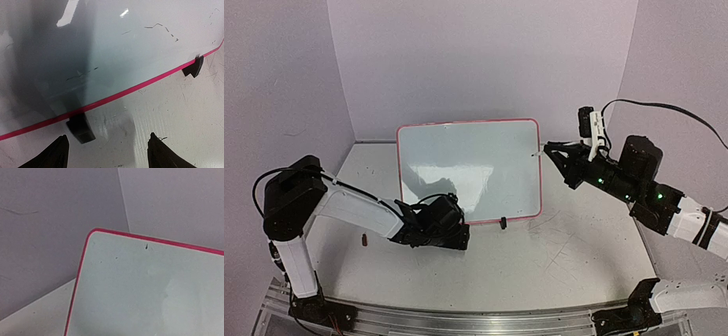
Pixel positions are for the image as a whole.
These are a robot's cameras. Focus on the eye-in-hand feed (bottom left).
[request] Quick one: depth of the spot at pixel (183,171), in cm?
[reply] 69.3
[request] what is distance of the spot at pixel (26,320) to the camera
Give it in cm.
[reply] 73.9
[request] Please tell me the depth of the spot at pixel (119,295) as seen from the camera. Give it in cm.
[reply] 41.9
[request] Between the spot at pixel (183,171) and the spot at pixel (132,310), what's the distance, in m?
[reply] 0.455
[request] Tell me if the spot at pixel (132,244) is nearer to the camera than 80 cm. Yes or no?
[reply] yes
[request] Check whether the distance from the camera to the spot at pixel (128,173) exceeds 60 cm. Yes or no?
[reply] yes
